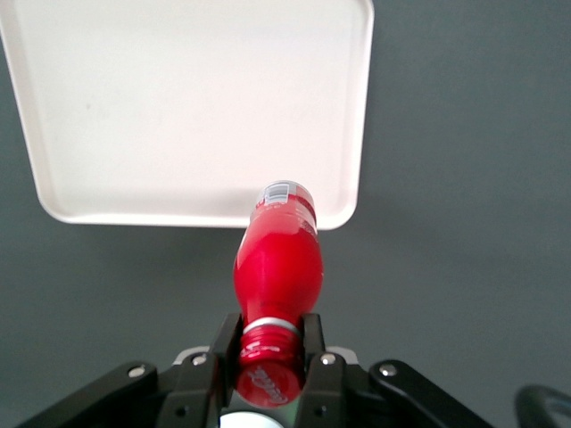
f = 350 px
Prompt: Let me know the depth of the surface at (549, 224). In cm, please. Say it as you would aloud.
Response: forty-five centimetres

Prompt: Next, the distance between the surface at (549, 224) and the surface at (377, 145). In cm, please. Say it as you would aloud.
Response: twenty-six centimetres

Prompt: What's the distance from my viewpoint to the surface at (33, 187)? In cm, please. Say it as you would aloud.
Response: forty-two centimetres

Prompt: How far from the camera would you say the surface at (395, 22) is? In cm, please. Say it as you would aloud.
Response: thirty-seven centimetres

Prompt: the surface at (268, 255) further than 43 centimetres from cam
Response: no

